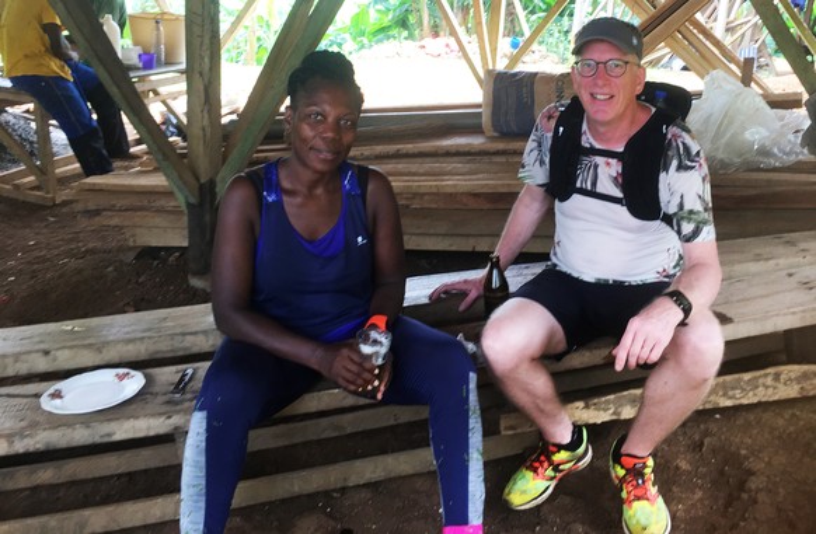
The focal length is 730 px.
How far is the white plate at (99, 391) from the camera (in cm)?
244.5
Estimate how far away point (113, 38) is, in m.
6.293
